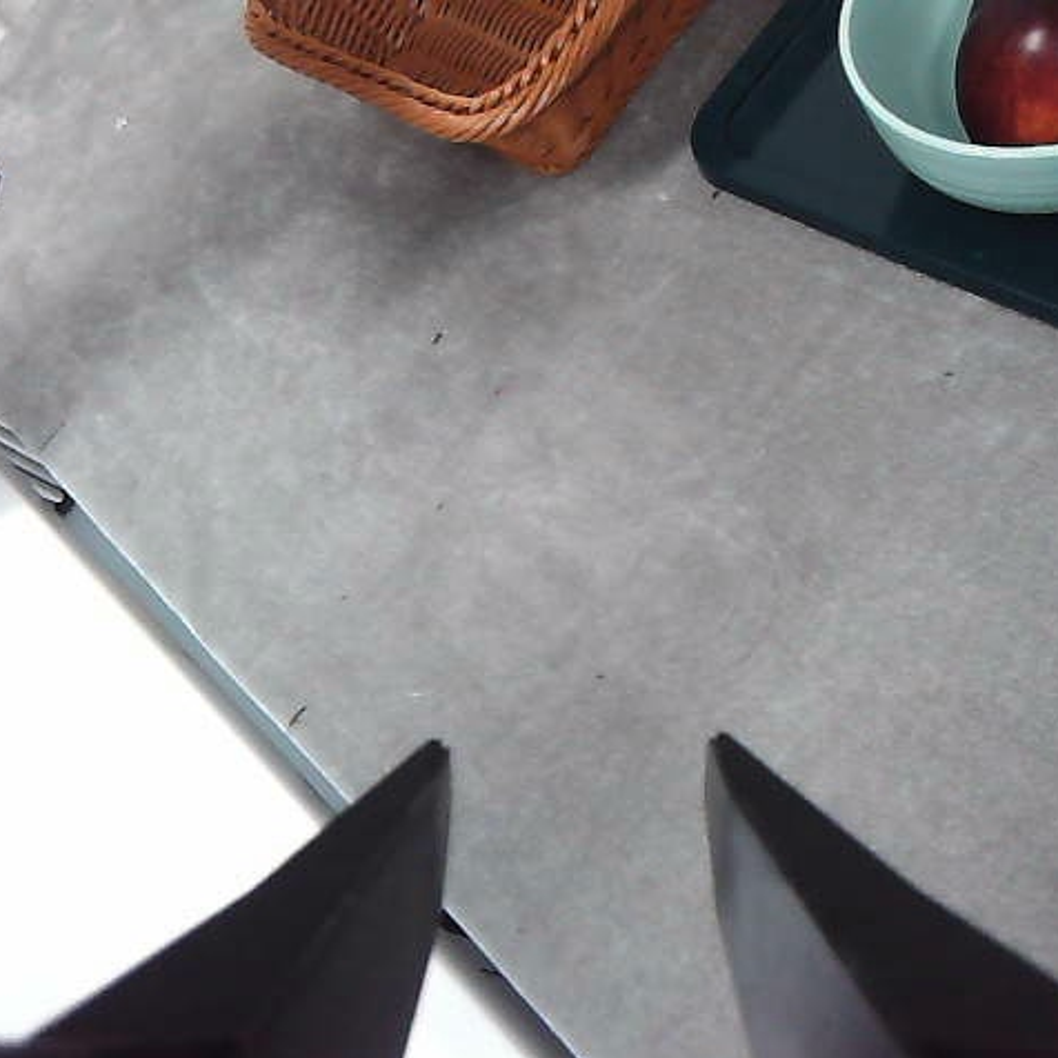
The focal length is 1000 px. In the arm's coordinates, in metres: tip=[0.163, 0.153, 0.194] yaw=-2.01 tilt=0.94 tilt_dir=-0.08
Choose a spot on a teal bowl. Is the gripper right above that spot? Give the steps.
Teal bowl: at (899, 45)
Spot straight below the gripper: (858, 931)
Gap right in the image: about 0.052 m
Gap up in the image: about 0.259 m
Image right, in the arm's axes = (cos(yaw), sin(yaw)) = (cos(-2.01), sin(-2.01)) = (-0.425, -0.905)
Image up, in the arm's axes = (-sin(yaw), cos(yaw)) = (0.905, -0.425)
Move = gap right * image right + gap up * image up = 0.052 * (-0.425, -0.905) + 0.259 * (0.905, -0.425) = (0.212, -0.157) m
Goal = tip + move = (0.163, 0.153) + (0.212, -0.157) = (0.375, -0.004) m
Length of the move = sqrt(0.212^2 + (-0.157)^2) = 0.264 m
Lined up (within 0.02 m)? 0.264 >= 0.02, so no
